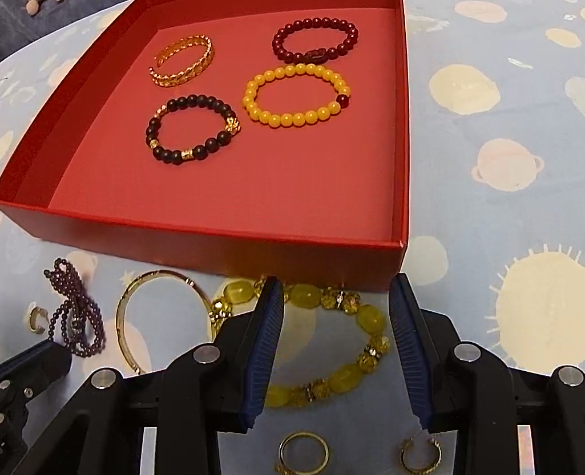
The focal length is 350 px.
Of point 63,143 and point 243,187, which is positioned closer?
point 243,187

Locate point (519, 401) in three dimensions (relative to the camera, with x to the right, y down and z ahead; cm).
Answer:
(5.1, 4.0, 6.4)

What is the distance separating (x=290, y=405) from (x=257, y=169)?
122mm

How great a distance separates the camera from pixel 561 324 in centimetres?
12.4

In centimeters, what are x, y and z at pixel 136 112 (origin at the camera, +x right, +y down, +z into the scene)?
(-12.2, -9.1, 24.1)

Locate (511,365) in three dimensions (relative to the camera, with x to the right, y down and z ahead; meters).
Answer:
(0.091, 0.058, 0.124)

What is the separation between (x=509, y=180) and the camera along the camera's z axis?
159 millimetres

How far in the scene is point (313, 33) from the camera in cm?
24.3

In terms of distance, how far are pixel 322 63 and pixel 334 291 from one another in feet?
0.521

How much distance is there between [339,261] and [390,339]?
4.7 centimetres

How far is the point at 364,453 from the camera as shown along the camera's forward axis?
0.125 m

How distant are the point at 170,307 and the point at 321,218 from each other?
8.8 cm

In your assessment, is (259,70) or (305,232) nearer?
(305,232)

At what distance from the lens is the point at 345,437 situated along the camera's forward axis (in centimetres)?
12.9

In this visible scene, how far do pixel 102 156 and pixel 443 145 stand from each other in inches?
8.98

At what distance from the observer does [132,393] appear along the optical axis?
7.7cm

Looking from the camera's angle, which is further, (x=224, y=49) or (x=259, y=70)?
(x=224, y=49)

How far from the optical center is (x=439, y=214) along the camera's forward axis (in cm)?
16.2

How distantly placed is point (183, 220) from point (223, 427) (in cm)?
13.3

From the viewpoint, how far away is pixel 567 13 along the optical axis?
21.2 centimetres

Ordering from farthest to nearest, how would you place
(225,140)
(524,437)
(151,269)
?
(225,140)
(151,269)
(524,437)

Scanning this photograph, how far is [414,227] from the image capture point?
16.2 centimetres

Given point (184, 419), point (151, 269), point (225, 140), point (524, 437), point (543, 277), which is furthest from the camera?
point (225, 140)
